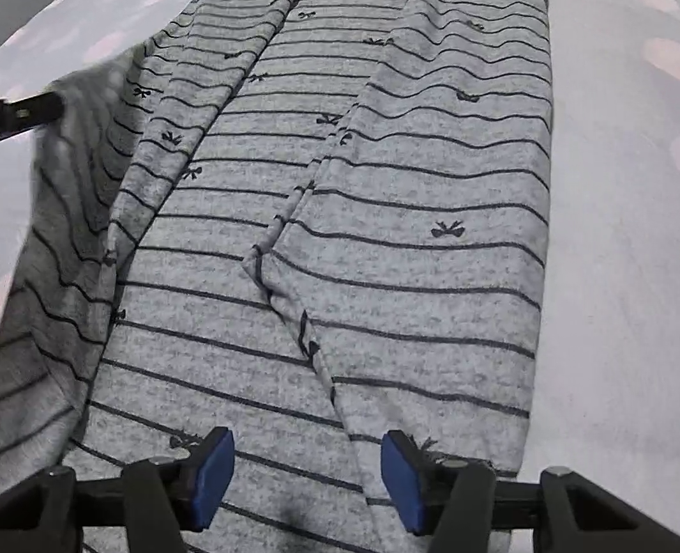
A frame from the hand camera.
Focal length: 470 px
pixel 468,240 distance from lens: 24.6cm
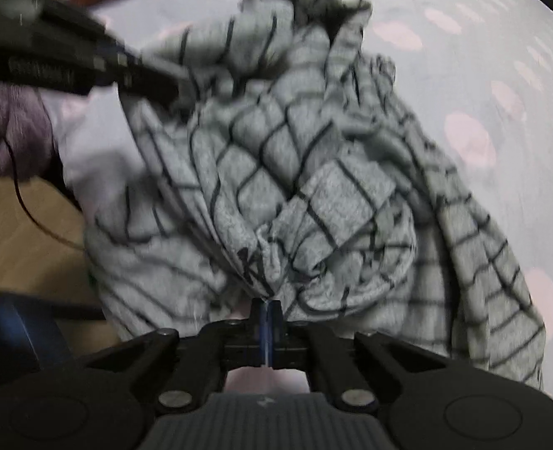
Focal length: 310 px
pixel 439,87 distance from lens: 31.7cm
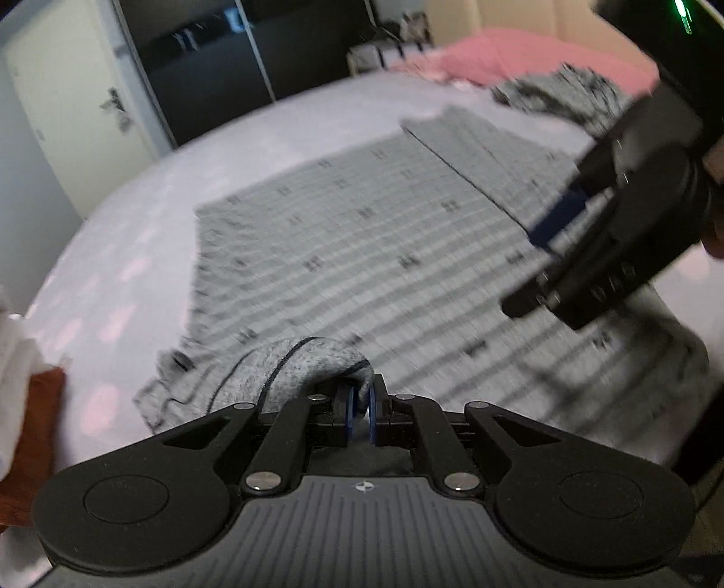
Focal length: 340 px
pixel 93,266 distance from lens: 60.9cm
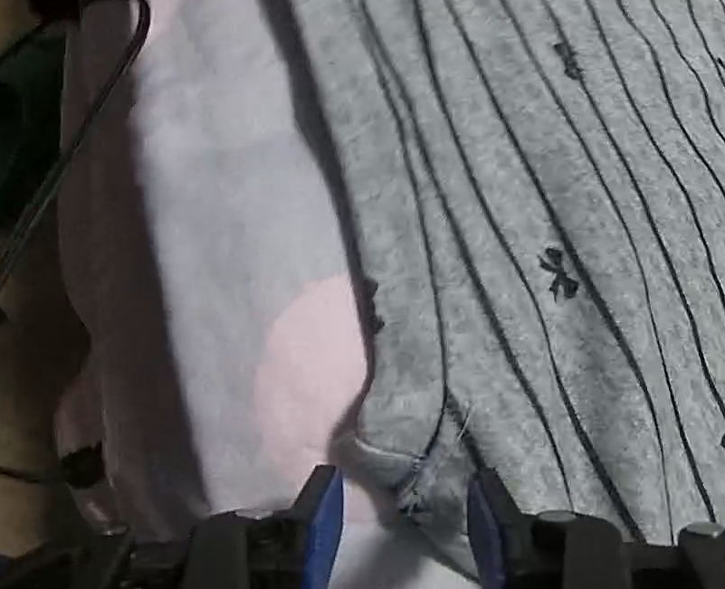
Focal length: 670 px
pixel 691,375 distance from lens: 20.6cm
